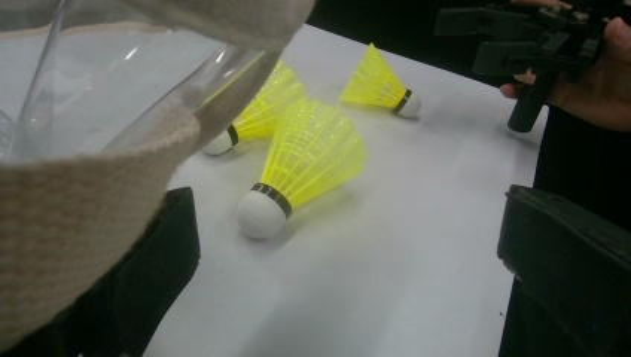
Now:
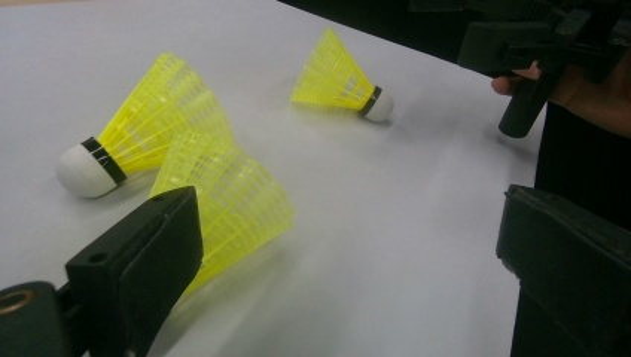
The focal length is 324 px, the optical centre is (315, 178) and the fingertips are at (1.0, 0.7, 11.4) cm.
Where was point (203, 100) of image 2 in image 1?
[295, 88]
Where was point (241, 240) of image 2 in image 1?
[336, 170]
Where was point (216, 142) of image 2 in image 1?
[321, 105]
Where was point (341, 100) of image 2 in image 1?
[380, 99]
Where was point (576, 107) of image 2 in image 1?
[569, 107]
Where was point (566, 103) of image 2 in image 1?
[561, 104]
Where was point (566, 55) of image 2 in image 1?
[550, 64]
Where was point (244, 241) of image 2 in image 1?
[337, 172]
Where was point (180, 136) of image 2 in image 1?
[294, 104]
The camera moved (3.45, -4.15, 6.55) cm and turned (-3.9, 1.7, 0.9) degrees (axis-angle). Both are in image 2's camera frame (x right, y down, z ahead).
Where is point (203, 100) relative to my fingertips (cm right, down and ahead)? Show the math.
Same point in image 1: (295, 88)
Lens distortion: small
With the camera's turn undone = (295, 88) rotated by (3.9, -1.7, -0.9) degrees = (283, 64)
Disparity in x = 283 - 203 = 80 px
Pixels from centre = 283 - 315 = -32 px
Depth = (focal length * move right - pixels from centre * move ahead) / disparity = (324 * 3.45 - (-32) * 6.55) / 80 = (1117.8 - (-209.6)) / 80 = 1327.4 / 80 = 16.6 cm
Right of the camera = (x - centre x) * depth / focal length = (203 - 315) * 16.6 / 324 = -5.7 cm
Down from the camera = (y - centre y) * depth / focal length = (100 - 178) * 16.6 / 324 = -4.0 cm
From the fingertips = (right, down, depth) - fingertips = (-5.7, -4.0, 16.6) - (1.0, 0.7, 11.4) = (-6.7, -4.7, 5.2) cm
Would closing now pinch that exact spot? no
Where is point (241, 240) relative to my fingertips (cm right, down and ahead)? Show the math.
Same point in image 1: (336, 170)
Lens distortion: small
With the camera's turn undone = (336, 170) rotated by (3.9, -1.7, -0.9) degrees = (326, 148)
Disparity in y = 148 - 240 = -92 px
Pixels from centre = 148 - 178 = -30 px
Depth = (focal length * move down - pixels from centre * move ahead) / disparity = (324 * (-4.15) - (-30) * 6.55) / (-92) = (-1344.6 - (-196.5)) / (-92) = -1148.1 / (-92) = 12.5 cm
Right of the camera = (x - centre x) * depth / focal length = (241 - 315) * 12.5 / 324 = -2.9 cm
Down from the camera = (y - centre y) * depth / focal length = (240 - 178) * 12.5 / 324 = 2.4 cm
From the fingertips = (right, down, depth) - fingertips = (-2.9, 2.4, 12.5) - (1.0, 0.7, 11.4) = (-3.9, 1.7, 1.1) cm
Would closing now pinch that exact spot? no
